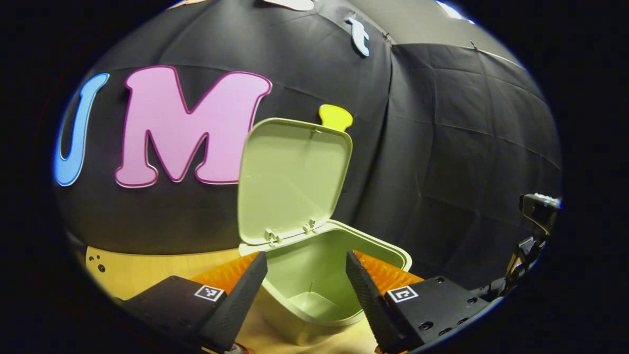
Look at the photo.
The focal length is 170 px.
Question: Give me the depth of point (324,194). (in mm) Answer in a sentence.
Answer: Point (324,194) is at a depth of 304 mm.

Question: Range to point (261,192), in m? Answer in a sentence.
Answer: From where the picture was taken, point (261,192) is about 0.215 m away.

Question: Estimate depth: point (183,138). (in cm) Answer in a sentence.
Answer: Relative to the camera, point (183,138) sits at a depth of 27.8 cm.

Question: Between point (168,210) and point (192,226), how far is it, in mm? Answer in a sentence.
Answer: Between point (192,226) and point (168,210), the distance is 90 mm.

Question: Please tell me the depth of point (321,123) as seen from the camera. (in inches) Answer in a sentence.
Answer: From where the picture was taken, point (321,123) is about 20.6 in away.

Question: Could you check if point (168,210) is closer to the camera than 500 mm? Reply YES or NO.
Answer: YES

